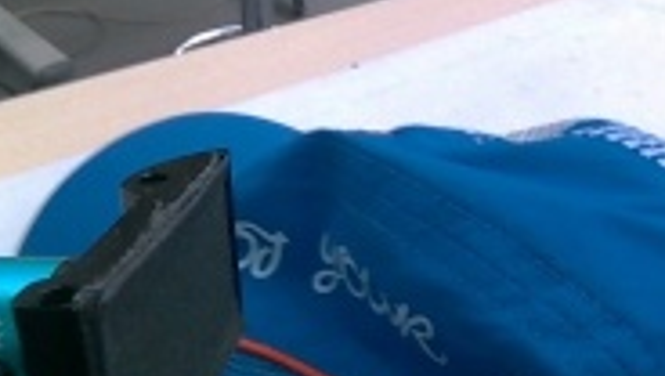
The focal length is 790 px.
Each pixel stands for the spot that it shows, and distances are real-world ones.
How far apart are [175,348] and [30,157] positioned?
0.896ft

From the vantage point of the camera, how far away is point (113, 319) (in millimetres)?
73

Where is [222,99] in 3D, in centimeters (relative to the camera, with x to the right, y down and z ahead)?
(-5.0, -4.2, 37.4)

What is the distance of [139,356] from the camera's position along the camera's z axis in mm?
78

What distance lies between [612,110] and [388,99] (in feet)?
0.341

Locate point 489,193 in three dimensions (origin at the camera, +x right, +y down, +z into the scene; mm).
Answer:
(29, 1, 142)

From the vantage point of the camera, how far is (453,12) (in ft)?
1.484

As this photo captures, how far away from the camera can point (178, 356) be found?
0.087 metres

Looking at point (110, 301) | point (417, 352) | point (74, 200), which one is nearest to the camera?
point (110, 301)

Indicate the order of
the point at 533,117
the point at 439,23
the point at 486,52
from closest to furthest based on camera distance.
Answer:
1. the point at 533,117
2. the point at 486,52
3. the point at 439,23

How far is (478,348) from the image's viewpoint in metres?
0.128

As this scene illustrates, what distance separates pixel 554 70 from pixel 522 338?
0.915ft

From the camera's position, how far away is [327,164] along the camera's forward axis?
0.166 metres

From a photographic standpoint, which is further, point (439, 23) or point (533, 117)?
point (439, 23)

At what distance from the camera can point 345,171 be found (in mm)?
162

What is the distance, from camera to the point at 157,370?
0.081 meters

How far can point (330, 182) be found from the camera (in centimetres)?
16.6

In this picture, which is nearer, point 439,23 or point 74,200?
point 74,200

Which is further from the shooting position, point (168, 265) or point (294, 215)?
point (294, 215)

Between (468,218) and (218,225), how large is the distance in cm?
5.7

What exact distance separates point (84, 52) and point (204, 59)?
1.261 meters

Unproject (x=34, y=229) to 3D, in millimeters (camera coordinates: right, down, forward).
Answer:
(-93, 13, 260)

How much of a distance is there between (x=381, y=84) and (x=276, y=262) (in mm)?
194
